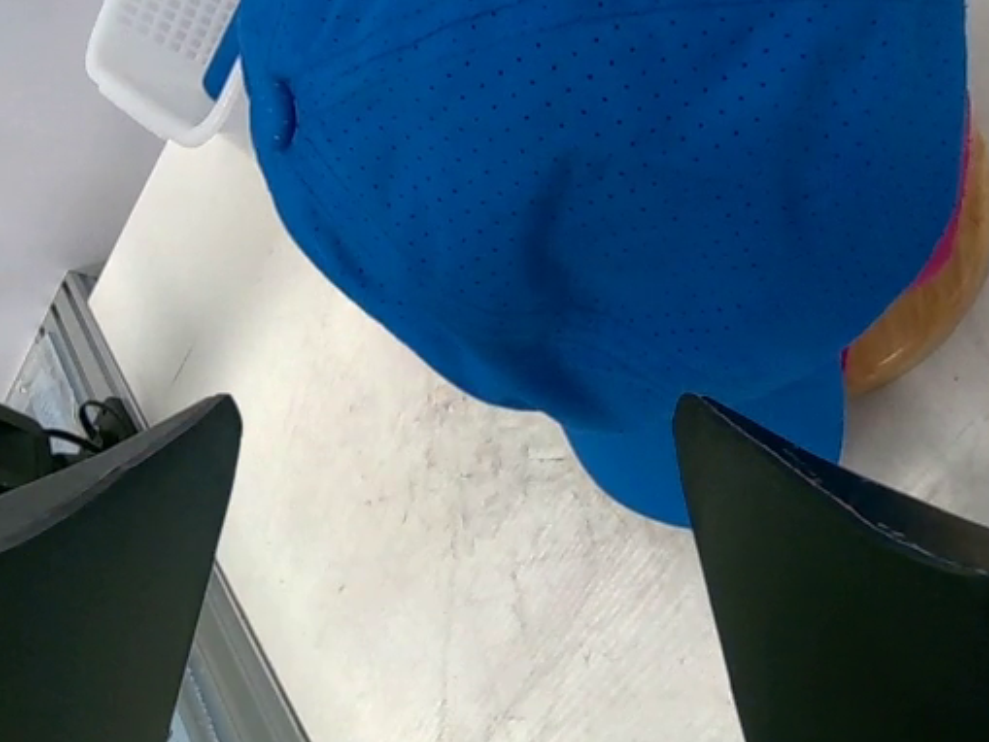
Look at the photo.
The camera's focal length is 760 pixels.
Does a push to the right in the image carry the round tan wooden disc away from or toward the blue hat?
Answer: Away from
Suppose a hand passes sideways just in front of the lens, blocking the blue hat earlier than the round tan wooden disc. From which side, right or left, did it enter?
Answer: Left
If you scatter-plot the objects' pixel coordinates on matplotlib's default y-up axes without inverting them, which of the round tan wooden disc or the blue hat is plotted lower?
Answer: The blue hat
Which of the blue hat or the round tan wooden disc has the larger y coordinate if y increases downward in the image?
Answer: The round tan wooden disc
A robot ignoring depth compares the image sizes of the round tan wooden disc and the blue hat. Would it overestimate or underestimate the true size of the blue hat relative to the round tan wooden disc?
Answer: Overestimate
